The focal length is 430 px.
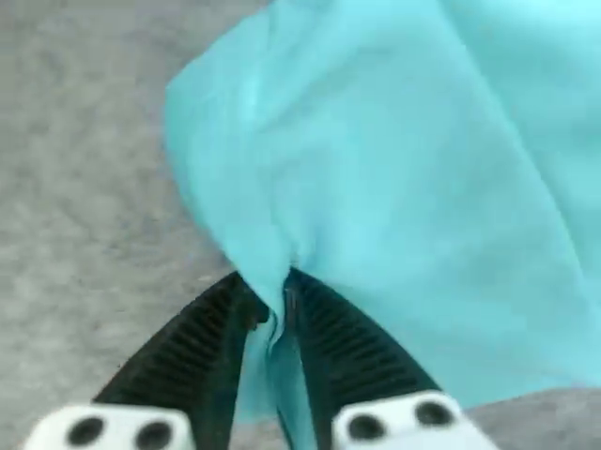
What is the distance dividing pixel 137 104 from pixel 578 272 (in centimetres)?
12.3

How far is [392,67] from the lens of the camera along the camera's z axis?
0.332 ft

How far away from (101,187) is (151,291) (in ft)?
0.099

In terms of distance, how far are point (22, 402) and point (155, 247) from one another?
0.221ft

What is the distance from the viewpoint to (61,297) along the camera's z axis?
11.1 cm

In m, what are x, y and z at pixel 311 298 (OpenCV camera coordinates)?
(0.004, 0.021, 0.111)

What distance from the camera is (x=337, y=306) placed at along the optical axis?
0.108 metres

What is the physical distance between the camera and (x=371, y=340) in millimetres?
97

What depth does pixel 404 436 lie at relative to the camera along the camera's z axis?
7.2 centimetres

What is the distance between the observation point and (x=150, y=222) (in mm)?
105

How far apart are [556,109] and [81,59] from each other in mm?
110

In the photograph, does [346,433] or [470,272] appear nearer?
[346,433]

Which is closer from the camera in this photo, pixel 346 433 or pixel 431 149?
pixel 346 433

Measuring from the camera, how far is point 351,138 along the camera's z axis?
0.349ft

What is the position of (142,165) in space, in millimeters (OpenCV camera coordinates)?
(-35, -13, 99)

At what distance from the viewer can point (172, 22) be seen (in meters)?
0.087

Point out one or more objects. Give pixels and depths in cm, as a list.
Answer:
- teal shirt (394, 168): 11.0 cm

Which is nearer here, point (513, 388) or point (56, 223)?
point (56, 223)
